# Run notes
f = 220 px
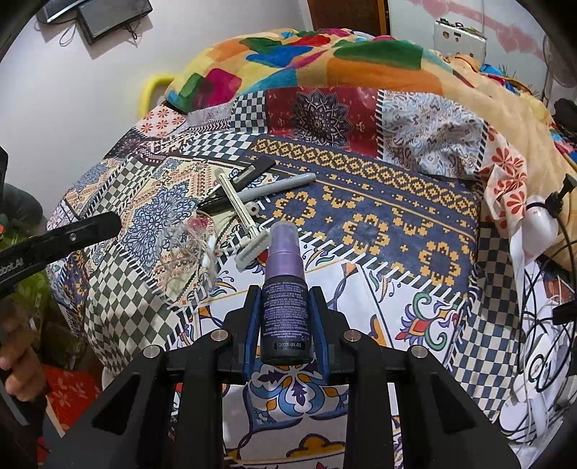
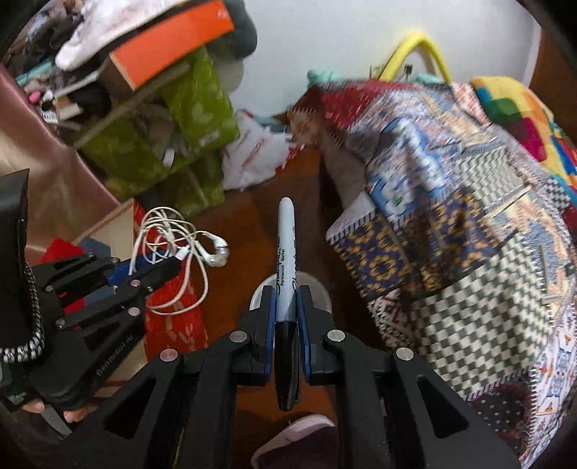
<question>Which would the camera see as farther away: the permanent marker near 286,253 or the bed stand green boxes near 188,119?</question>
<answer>the bed stand green boxes</answer>
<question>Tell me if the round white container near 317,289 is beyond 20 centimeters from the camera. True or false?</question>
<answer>true</answer>
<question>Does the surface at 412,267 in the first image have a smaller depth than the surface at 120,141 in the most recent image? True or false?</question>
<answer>true</answer>
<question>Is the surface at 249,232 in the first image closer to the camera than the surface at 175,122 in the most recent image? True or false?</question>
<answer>true</answer>
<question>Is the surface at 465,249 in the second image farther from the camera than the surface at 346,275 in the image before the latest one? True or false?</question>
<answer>true</answer>
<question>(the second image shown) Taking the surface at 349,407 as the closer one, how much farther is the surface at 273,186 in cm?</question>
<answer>84.3 centimeters</answer>
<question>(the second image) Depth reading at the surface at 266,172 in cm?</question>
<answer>87.5 centimeters</answer>
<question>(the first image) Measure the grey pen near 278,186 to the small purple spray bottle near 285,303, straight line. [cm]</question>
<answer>14.9 centimeters</answer>
